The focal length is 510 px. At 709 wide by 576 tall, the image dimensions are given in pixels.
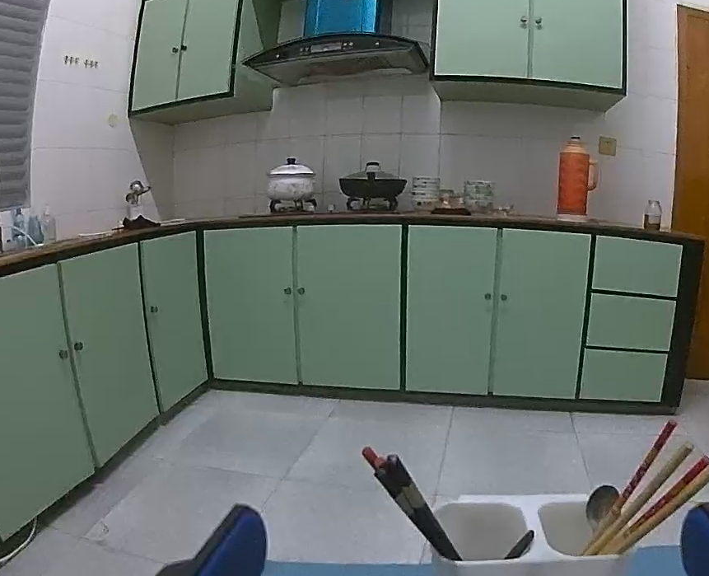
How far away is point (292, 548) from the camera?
1.20 meters

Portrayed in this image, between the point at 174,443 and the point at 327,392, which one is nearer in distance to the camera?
the point at 174,443

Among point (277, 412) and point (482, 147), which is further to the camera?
point (482, 147)

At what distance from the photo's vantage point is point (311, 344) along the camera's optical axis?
2.20m

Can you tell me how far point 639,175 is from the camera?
219.3cm

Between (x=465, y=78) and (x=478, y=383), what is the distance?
1.28m

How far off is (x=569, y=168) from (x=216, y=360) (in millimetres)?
1774

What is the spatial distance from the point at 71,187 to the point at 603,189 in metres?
2.53

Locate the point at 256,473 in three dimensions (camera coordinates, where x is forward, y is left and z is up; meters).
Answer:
(1.594, 0.348, -0.597)

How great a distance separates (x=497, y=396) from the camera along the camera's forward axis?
2.02m

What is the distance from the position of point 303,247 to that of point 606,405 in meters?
1.45

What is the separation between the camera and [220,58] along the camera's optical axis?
2.19 metres

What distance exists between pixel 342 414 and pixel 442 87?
58.10 inches

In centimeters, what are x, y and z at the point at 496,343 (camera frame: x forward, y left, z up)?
(197.7, -57.4, -21.9)

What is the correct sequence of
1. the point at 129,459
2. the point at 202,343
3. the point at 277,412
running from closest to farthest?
the point at 129,459
the point at 277,412
the point at 202,343

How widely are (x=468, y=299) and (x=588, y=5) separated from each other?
1371 millimetres

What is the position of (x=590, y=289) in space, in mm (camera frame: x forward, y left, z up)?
(1834, -918, 12)

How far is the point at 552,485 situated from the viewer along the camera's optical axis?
1.41 metres

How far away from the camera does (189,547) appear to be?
47.22 inches

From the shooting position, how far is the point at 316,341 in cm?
219.0

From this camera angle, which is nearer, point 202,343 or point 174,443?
point 174,443

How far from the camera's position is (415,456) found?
1659 millimetres

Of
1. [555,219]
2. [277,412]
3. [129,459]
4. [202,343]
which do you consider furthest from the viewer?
[202,343]
